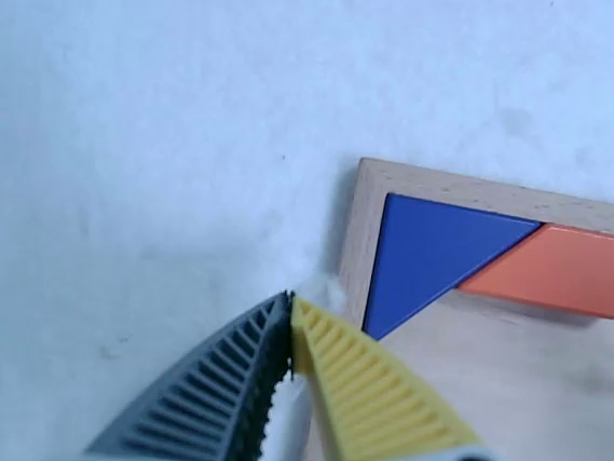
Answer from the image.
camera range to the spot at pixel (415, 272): 5.7 inches
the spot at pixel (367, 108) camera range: 6.3 inches
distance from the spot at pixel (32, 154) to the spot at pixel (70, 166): 0.5 inches
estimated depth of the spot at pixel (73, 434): 5.9 inches
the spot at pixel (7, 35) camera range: 6.4 inches
